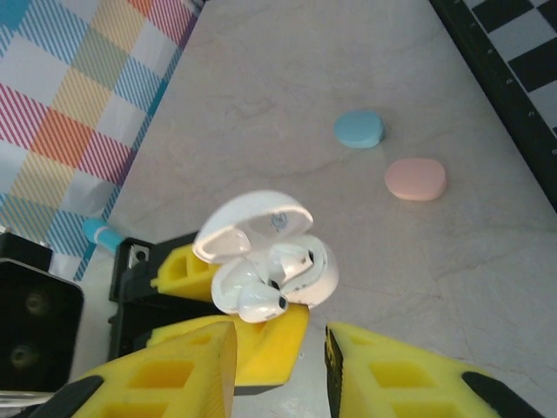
Prompt: Given the earbud seen at (262, 302) and the chessboard seen at (506, 38), return the one farther from the camera.
Response: the chessboard

Prompt: The earbud seen at (262, 302) — how wide is it in reality?
Response: ~1.7 cm

